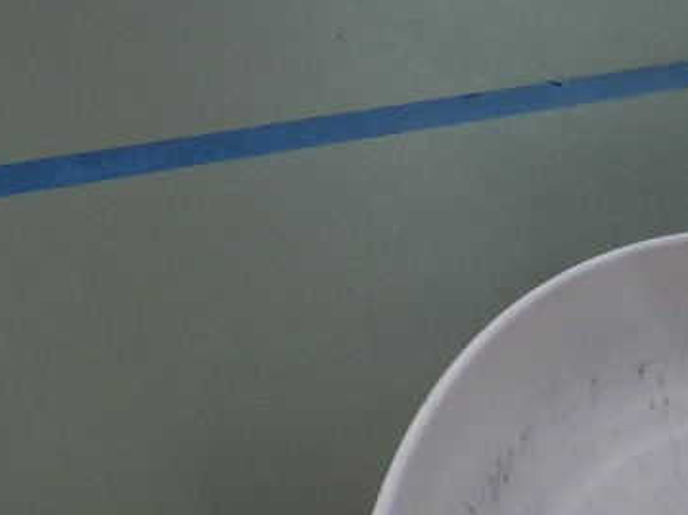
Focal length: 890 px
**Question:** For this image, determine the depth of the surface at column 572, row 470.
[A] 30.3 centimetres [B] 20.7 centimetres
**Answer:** B

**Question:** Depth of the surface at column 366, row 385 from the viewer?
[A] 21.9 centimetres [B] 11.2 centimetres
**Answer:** A

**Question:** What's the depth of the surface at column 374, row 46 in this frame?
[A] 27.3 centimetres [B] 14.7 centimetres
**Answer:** A

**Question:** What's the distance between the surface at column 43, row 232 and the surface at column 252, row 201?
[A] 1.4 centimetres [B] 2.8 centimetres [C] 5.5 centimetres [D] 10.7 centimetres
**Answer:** C

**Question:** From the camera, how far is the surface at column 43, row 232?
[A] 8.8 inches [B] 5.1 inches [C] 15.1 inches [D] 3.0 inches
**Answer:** A

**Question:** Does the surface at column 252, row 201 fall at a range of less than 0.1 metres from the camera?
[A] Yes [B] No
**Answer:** B

